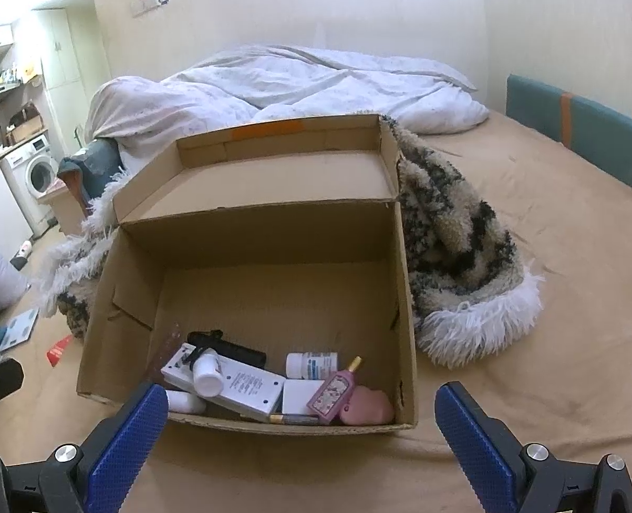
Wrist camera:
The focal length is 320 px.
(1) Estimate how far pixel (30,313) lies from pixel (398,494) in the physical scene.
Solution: 180.0 cm
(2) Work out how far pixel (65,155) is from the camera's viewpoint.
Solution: 229.1 cm
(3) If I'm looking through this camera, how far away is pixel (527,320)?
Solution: 27.3 cm
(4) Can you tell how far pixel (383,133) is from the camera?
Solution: 36.7 cm
